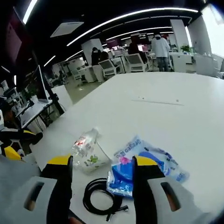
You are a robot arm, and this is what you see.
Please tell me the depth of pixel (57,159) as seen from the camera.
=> 8.2 cm.
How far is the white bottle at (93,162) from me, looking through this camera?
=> 24.2 cm.
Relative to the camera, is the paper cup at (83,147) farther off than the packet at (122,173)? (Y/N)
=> Y.
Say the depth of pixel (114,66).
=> 280.4 cm.
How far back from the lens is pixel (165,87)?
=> 58.1 cm.
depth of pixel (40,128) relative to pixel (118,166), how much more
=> 120.9 cm.
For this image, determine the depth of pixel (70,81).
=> 501.1 cm.
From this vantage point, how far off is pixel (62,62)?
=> 472.3 cm.
